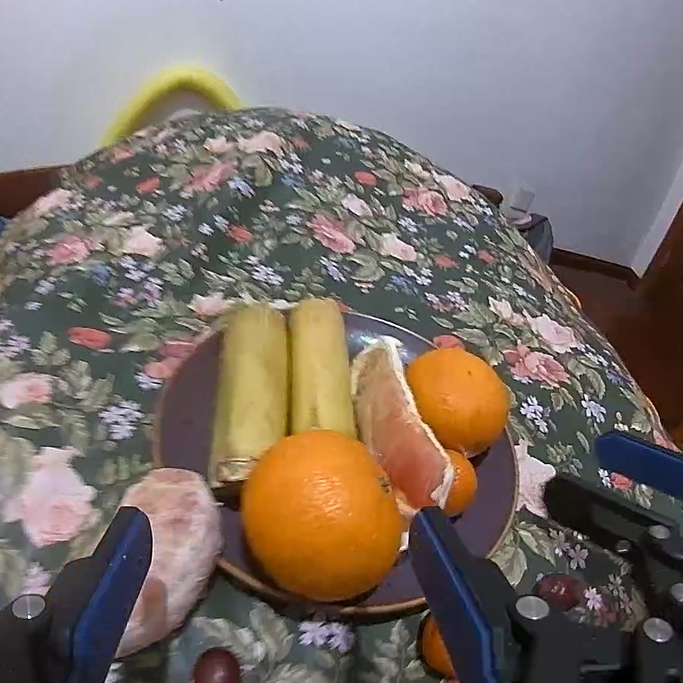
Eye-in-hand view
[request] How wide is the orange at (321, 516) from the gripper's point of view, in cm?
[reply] 5.4 centimeters
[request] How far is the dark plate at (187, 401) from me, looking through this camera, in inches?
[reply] 9.4 inches
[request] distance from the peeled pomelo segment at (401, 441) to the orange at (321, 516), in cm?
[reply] 7.0 centimeters
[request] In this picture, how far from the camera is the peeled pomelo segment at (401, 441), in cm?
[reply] 20.3 centimeters
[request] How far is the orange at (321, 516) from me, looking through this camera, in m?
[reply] 0.149 meters
